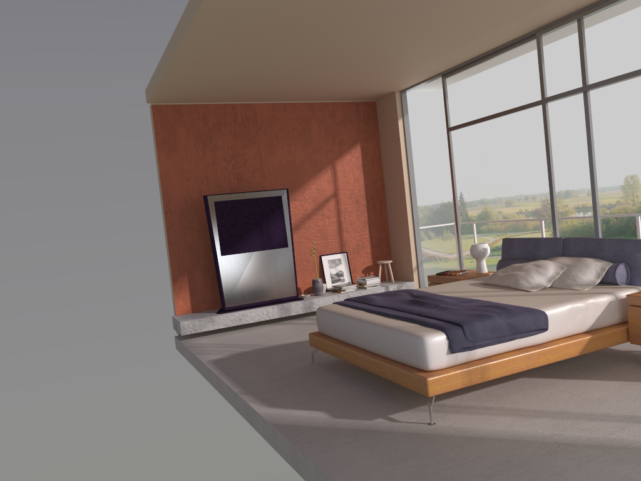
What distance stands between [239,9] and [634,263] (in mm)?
3932

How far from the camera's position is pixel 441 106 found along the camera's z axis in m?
24.5

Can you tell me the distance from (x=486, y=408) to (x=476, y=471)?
0.93 metres

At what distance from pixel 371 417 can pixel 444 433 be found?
0.57m

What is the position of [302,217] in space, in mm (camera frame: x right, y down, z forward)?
(-278, -353, 8347)

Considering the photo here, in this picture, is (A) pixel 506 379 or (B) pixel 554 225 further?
(B) pixel 554 225

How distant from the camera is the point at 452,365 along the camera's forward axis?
3.76m

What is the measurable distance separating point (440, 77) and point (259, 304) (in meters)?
3.97

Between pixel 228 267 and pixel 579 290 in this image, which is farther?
pixel 228 267

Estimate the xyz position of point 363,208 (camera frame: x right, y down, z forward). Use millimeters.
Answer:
(678, -500, 8780)

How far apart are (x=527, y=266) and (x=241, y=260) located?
3792 millimetres

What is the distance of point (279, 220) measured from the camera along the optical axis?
305 inches

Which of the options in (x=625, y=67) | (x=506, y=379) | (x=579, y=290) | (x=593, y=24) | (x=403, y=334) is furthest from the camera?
(x=625, y=67)

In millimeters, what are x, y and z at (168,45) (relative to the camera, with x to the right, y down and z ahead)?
(-1546, -1986, 5653)

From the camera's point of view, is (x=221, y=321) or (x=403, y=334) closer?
(x=403, y=334)

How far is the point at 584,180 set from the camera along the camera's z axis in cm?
2323

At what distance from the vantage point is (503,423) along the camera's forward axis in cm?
352

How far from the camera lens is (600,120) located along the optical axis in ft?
75.2

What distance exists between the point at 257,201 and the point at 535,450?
17.3ft

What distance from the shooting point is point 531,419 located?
3519mm

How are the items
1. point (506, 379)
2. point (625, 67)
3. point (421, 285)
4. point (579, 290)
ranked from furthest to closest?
point (625, 67) → point (421, 285) → point (579, 290) → point (506, 379)

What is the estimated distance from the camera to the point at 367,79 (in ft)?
24.2

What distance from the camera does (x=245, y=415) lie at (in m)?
4.56
